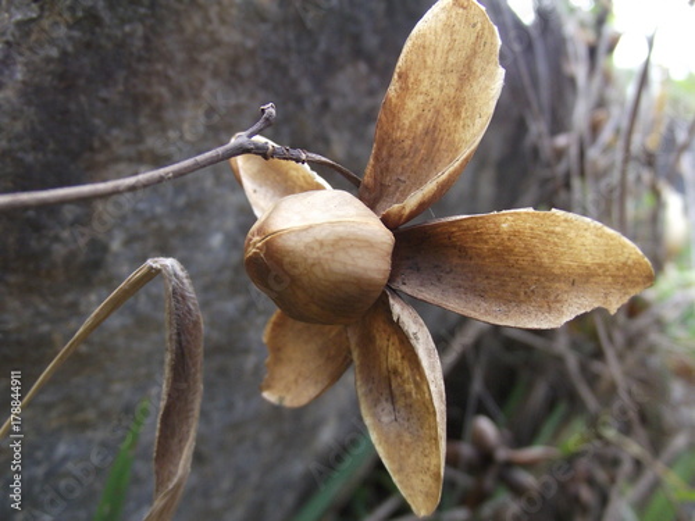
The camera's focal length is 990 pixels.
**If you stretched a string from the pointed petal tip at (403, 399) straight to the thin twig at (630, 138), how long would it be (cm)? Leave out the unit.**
15.7

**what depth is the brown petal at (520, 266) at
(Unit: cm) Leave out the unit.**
18.8

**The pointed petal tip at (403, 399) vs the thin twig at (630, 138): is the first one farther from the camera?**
no

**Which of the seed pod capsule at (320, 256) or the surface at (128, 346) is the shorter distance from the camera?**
seed pod capsule at (320, 256)

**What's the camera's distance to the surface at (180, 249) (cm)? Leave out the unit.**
26.5

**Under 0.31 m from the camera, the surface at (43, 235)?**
yes

